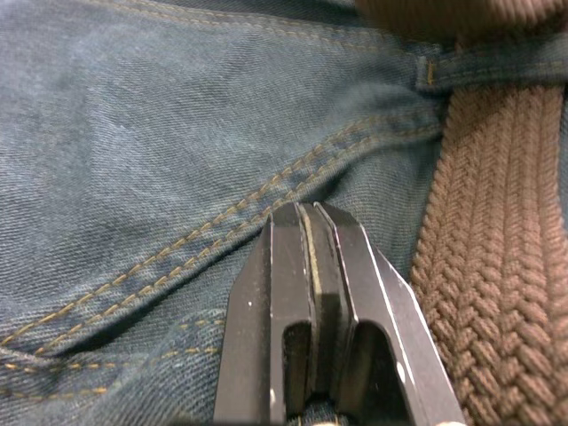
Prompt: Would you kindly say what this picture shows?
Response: It shows a close-up of blue denim clothing and a brown woven belt, with a dark gripper in the foreground.

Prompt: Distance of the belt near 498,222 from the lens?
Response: 8.3 cm

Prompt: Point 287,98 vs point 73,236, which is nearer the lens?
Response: Point 73,236

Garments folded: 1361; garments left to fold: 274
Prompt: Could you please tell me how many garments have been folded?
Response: 1361 garments

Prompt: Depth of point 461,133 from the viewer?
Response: 10.6 cm

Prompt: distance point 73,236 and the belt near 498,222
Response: 10.7 cm

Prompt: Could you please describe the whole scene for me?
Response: The photo is a close-up of blue denim clothing with yellowish-orange stitching along its seams. A brown braided strap runs along the right side, and a dark gripper with its jaws close together reaches in from the bottom. Something brown and blurry is also partly visible at the top edge.

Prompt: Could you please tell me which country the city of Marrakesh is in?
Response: Marrakesh is in Morocco.

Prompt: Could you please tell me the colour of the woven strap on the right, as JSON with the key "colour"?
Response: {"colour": "brown"}

